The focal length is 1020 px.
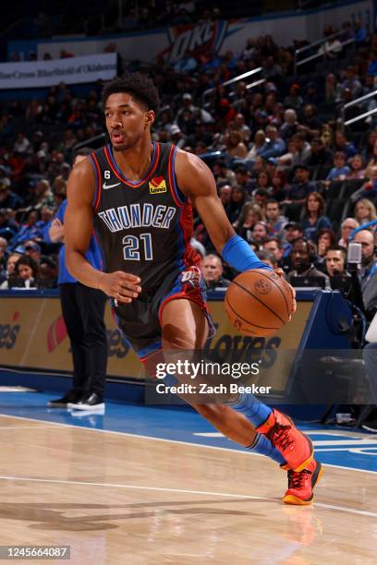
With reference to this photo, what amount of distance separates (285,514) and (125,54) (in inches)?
939

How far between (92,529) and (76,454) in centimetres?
238

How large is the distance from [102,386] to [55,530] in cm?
521

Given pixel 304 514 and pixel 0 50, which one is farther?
pixel 0 50

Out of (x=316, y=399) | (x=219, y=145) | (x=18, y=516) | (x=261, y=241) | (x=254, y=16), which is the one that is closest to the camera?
(x=18, y=516)

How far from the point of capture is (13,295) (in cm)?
1229

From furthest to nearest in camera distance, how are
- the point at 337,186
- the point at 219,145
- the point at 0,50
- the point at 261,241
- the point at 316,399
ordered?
the point at 0,50 → the point at 219,145 → the point at 337,186 → the point at 261,241 → the point at 316,399

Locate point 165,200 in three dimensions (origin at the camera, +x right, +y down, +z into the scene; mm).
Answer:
(-116, -417, 5184)

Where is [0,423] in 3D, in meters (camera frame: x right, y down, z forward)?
(-1.61, 1.21, 8.70)

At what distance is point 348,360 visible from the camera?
848 centimetres

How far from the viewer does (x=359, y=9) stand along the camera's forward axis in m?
22.6

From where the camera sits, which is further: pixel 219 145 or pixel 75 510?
pixel 219 145

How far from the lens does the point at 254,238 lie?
12148mm

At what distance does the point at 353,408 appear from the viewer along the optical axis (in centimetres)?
863

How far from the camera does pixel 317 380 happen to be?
870 centimetres

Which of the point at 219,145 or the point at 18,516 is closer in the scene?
the point at 18,516

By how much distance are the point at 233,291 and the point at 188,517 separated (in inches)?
43.5

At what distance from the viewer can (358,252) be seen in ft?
26.6

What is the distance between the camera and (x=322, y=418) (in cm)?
873

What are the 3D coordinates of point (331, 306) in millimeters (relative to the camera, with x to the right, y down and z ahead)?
(1245, 205, 8859)

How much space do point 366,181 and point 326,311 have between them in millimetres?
5269

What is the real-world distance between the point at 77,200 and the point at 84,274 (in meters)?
0.41

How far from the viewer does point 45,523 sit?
465 cm
